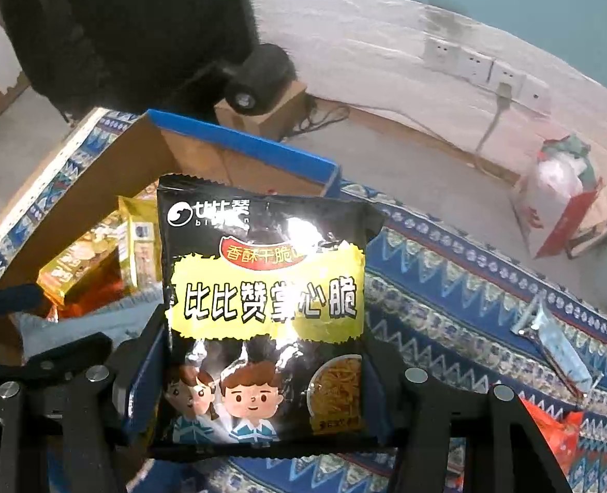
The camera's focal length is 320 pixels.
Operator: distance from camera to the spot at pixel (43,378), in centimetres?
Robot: The camera is separated from the spot at pixel (43,378) by 9.1 centimetres.
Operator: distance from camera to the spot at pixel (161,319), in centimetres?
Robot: The camera is separated from the spot at pixel (161,319) by 9.2 centimetres.
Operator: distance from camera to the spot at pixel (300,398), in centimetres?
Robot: The camera is separated from the spot at pixel (300,398) by 8.8 centimetres.
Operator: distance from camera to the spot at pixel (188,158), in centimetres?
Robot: The camera is separated from the spot at pixel (188,158) by 33.0 centimetres.
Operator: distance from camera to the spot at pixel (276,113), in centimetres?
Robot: The camera is separated from the spot at pixel (276,113) by 81.4 centimetres.
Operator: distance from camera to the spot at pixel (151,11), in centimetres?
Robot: The camera is separated from the spot at pixel (151,11) by 48.0 centimetres.
